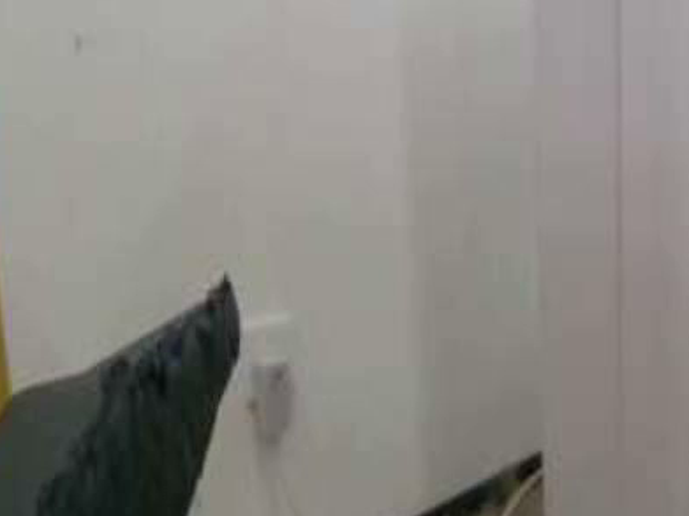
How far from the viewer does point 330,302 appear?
4.541ft

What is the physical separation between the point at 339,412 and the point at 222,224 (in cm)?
30.2

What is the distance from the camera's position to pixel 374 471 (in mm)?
1455

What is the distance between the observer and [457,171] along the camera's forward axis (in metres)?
1.495

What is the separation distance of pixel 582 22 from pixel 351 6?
0.422 metres

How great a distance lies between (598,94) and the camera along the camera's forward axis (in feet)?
3.442

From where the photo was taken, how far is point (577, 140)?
3.560 ft

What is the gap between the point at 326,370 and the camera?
1.392 metres

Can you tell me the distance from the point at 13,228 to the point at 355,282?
0.491 m

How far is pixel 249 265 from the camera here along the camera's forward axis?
1311 mm

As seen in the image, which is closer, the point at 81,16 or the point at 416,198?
the point at 81,16

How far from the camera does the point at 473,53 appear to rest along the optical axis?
149.5 cm

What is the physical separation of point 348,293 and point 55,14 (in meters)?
0.507

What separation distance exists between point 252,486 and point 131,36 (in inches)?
20.42

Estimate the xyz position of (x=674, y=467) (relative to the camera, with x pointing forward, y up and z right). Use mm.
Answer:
(1001, -195, 408)

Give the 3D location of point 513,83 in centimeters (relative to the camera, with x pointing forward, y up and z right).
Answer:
(154.6, 24.1, 31.0)

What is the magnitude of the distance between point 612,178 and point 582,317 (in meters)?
0.151

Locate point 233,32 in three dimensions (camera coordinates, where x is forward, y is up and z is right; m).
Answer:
(1.269, 0.237, -0.148)

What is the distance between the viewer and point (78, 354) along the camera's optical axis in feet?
3.928
